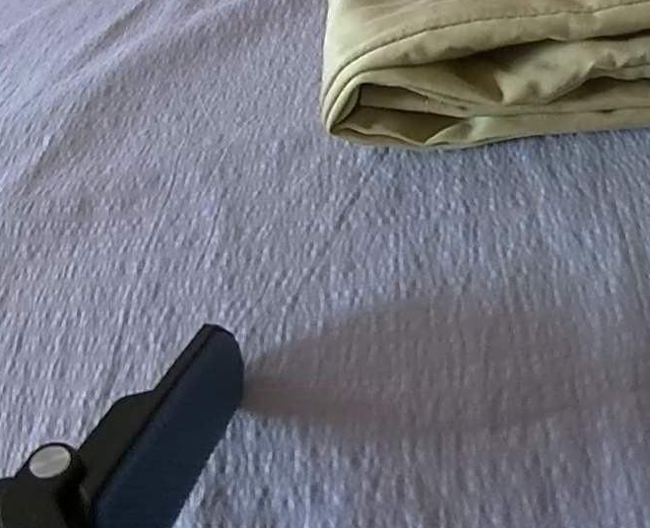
Query: Does the spot at 141,304 fall at a range of less than 30 cm from the camera?
Result: yes
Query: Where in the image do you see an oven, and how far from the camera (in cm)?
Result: not in the image
